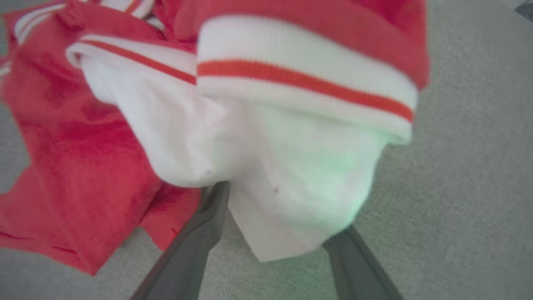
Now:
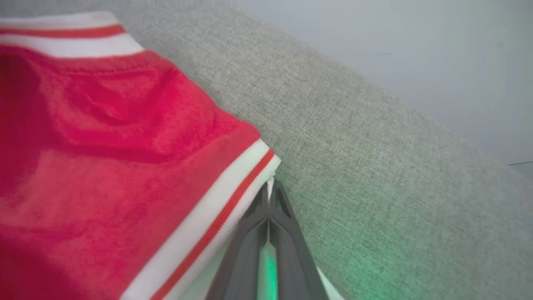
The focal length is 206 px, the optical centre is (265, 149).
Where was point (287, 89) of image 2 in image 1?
out of view
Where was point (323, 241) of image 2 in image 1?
out of view
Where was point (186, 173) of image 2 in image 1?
out of view
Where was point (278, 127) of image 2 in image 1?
out of view
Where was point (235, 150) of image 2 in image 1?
out of view
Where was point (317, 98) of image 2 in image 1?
out of view
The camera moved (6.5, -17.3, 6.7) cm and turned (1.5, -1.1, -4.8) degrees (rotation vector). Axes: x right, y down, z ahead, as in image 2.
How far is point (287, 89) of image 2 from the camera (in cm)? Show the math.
Same point in image 1: out of view, so can't triangulate
Depth ≈ 12.2 cm
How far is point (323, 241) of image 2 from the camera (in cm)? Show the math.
Same point in image 1: out of view, so can't triangulate
Depth ≈ 9.3 cm
